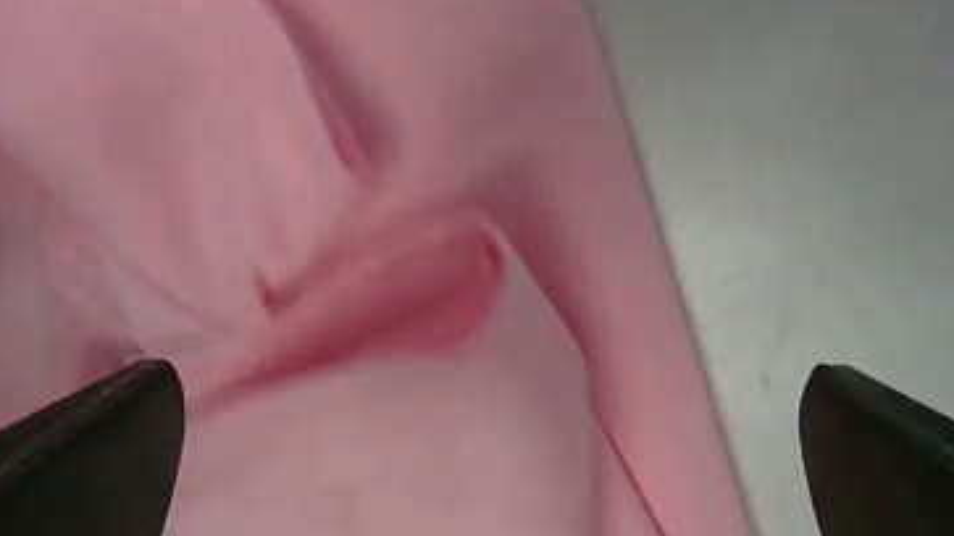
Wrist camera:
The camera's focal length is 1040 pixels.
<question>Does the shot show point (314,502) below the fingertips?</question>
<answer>Yes.</answer>
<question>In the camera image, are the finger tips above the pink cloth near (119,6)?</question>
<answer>No.</answer>
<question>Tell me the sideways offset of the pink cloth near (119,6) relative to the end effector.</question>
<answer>8.2 cm left.</answer>
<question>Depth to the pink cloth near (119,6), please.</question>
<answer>Around 23.6 cm.</answer>
